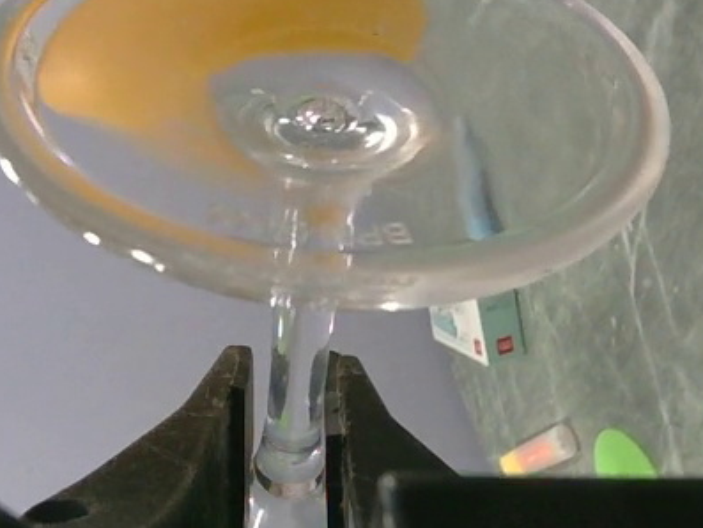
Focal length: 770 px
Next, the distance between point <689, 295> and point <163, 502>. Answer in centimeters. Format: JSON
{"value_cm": 35.8}
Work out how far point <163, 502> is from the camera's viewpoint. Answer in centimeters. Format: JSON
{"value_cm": 7.7}
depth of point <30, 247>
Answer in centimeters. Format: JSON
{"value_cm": 78.9}
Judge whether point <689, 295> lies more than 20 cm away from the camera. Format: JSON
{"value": true}
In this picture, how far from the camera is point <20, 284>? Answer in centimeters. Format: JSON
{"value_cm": 77.0}
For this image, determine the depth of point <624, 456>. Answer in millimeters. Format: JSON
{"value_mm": 476}
